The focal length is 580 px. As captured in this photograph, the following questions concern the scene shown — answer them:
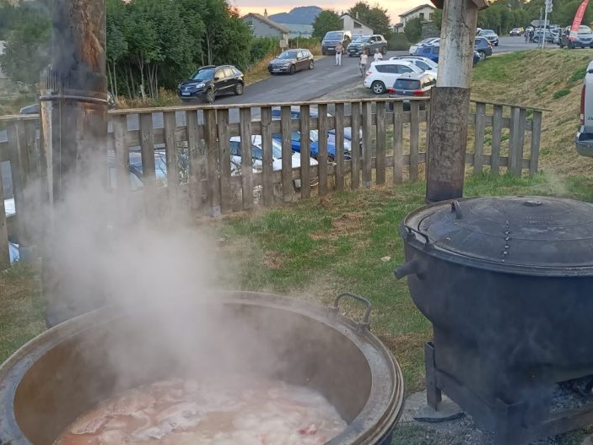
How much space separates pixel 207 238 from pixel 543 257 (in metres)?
4.90

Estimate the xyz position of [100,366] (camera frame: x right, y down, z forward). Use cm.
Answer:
(-94, 69, 282)

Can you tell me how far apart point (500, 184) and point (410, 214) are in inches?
254

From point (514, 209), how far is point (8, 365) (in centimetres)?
236

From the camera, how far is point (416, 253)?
9.30 feet

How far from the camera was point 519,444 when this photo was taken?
278 centimetres

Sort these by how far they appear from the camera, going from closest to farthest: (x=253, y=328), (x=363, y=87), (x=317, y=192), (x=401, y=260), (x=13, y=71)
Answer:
(x=253, y=328), (x=13, y=71), (x=401, y=260), (x=317, y=192), (x=363, y=87)

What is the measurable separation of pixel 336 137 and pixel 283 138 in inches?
34.5

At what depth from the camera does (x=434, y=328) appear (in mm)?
3152

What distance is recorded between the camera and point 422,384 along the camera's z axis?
374 cm

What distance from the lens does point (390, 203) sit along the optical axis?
8.16 meters

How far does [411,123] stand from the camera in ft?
30.9

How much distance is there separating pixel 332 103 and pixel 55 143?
247 inches

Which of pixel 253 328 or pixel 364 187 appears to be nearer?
pixel 253 328

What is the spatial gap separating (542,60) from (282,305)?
1085 inches

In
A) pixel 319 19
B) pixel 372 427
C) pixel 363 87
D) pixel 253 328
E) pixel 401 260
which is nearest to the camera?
pixel 372 427

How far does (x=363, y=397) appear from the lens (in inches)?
91.5

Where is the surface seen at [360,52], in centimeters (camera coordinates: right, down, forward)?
(511, -1350, 4596)

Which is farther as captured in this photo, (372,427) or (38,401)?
(38,401)

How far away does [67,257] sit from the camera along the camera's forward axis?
288cm

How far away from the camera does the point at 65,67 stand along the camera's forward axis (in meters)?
2.61

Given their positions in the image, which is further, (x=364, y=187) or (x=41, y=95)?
(x=364, y=187)

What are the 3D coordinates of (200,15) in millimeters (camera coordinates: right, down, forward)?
(-5582, -12023, 33856)
